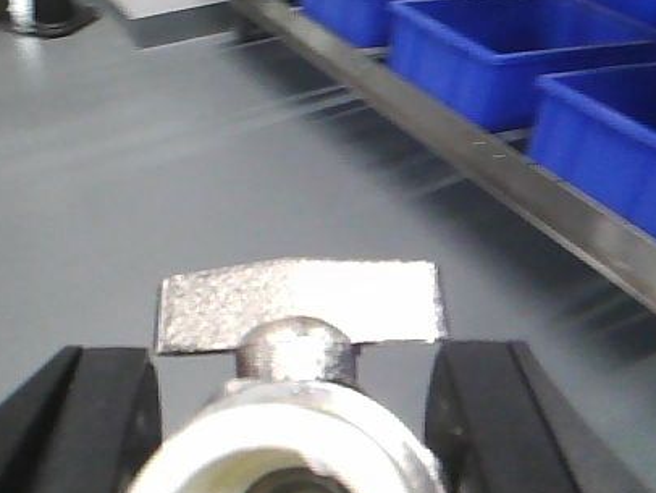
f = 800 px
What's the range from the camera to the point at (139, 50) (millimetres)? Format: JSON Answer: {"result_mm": 2539}
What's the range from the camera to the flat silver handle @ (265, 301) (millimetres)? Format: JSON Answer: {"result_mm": 179}
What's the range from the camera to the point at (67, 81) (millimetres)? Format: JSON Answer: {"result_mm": 2352}
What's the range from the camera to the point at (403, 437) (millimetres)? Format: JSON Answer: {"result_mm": 106}
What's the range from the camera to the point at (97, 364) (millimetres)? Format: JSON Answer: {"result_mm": 115}
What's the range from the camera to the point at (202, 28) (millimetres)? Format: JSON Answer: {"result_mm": 2617}
